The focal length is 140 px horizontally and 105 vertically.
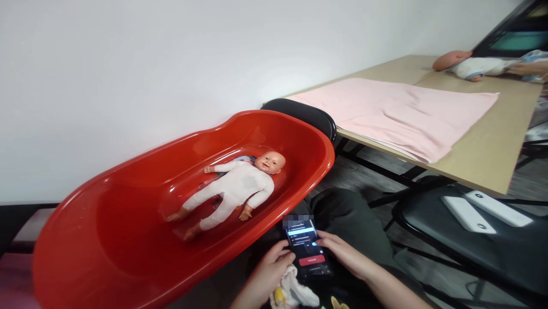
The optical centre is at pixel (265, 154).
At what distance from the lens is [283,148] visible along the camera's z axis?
21.73 inches

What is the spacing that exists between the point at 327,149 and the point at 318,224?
34.5 cm

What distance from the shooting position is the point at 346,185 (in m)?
1.077

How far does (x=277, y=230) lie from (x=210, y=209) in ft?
0.884

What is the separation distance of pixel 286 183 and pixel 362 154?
1.183m

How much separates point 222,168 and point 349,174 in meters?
1.072

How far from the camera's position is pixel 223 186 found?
494 mm

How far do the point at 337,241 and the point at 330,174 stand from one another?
877 millimetres

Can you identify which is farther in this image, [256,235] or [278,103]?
[278,103]

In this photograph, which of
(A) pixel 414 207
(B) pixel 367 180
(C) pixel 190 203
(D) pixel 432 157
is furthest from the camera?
(B) pixel 367 180

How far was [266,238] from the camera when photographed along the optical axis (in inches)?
15.94

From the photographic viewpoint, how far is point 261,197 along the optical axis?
0.495m

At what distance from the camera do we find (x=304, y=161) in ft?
1.740

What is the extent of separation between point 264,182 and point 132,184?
0.442 meters

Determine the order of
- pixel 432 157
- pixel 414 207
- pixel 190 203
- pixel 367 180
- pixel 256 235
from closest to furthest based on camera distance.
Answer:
pixel 256 235 < pixel 432 157 < pixel 190 203 < pixel 414 207 < pixel 367 180

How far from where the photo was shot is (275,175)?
1.913 ft

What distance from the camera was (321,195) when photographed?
0.585 meters

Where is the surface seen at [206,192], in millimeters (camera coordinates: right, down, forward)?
(-213, 183, 496)

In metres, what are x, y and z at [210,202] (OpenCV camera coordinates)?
(-0.211, 0.247, 0.527)

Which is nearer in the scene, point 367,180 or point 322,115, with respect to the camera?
point 322,115

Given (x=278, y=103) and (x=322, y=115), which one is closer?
(x=322, y=115)

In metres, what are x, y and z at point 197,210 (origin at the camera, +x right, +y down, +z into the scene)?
(-0.252, 0.280, 0.508)

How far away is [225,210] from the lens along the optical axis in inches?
17.83
